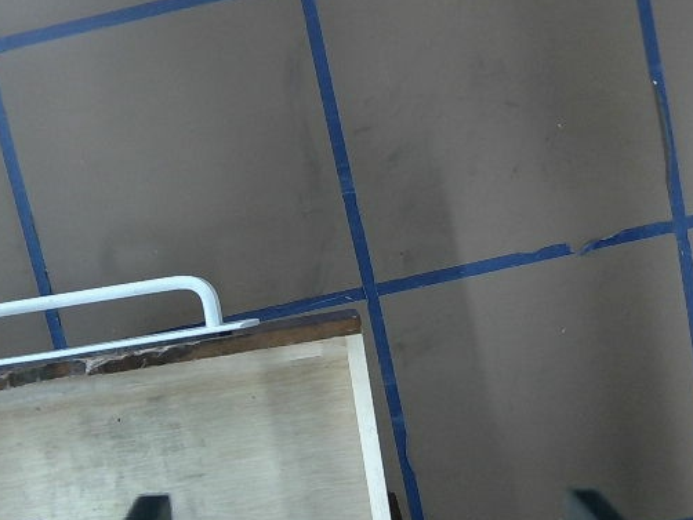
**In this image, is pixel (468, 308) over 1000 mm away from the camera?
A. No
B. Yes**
A.

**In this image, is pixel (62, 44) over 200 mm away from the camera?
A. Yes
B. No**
A.

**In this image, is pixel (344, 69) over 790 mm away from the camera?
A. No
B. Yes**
A.

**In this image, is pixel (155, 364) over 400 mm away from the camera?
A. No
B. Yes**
A.

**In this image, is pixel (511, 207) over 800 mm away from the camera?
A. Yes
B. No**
B.

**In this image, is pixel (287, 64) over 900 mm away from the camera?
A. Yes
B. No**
B.

